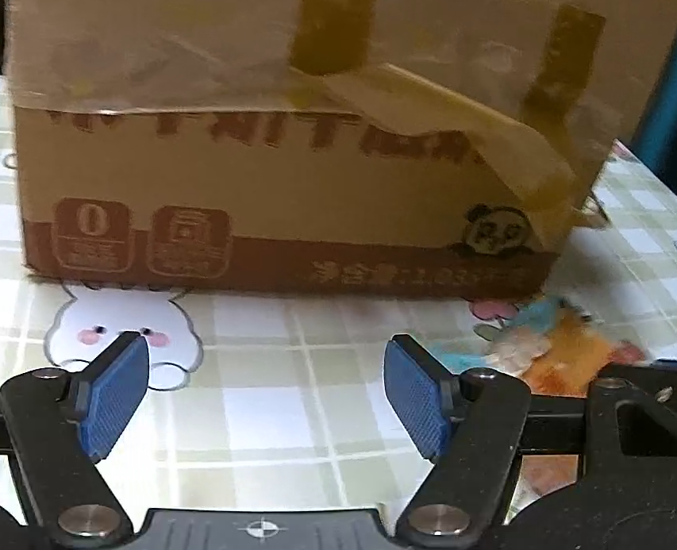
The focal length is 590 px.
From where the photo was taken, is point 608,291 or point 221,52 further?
point 608,291

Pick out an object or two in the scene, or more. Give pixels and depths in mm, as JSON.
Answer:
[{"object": "taped cardboard box", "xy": [309, 82], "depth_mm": 221}]

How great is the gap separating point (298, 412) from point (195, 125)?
0.129 metres

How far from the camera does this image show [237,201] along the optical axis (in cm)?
25.5

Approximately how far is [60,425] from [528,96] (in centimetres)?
23.4

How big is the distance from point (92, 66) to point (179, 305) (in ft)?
0.410

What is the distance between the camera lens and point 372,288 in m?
0.312

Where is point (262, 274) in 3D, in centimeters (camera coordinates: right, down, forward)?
(-3.7, 0.0, 28.8)

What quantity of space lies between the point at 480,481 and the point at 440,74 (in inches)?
7.58

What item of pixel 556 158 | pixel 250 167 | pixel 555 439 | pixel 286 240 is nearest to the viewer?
pixel 555 439

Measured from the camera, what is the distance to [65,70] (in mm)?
195

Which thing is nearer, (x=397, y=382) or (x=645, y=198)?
(x=397, y=382)

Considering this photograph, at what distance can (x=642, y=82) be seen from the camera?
0.259m

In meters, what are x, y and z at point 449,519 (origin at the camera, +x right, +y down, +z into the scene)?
(0.014, 0.029, 0.066)

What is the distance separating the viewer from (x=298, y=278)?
0.967 feet

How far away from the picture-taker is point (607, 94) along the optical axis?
0.258 m

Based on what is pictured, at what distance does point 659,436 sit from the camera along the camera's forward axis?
84mm

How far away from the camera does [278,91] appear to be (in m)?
0.221
